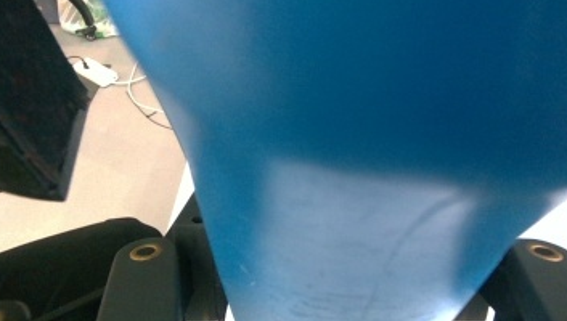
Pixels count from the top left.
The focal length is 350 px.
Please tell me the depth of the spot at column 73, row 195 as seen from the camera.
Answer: about 1158 mm
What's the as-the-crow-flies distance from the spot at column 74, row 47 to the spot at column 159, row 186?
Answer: about 1123 mm
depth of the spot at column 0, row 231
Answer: about 1044 mm
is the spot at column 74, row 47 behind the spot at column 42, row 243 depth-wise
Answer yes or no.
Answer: yes
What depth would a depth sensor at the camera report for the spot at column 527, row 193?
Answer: about 42 mm
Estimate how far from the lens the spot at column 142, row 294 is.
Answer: about 62 mm
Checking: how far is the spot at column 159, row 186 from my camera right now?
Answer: about 1196 mm
